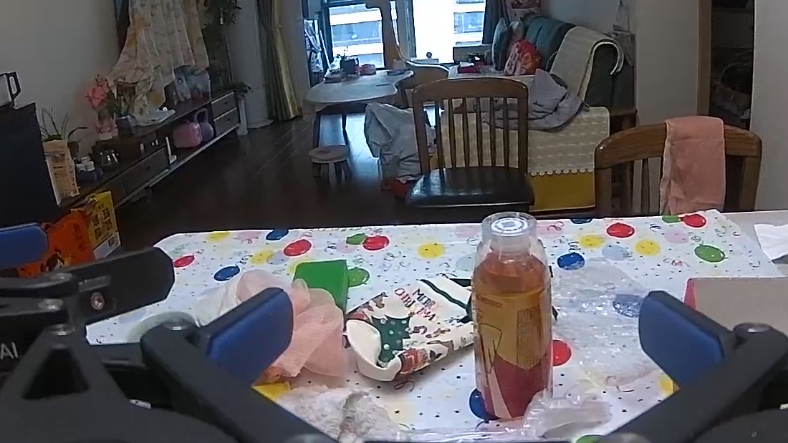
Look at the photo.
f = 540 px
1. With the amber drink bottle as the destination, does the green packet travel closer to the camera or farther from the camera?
closer
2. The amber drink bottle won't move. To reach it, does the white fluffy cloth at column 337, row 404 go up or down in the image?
up
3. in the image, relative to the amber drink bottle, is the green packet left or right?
left
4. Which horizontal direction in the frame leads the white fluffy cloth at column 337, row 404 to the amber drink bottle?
right
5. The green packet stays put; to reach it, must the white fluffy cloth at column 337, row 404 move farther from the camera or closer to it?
farther
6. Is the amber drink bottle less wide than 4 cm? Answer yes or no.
no
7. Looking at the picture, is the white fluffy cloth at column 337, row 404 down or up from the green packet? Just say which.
down
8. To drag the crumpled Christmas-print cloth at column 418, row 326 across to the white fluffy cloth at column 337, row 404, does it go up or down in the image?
down
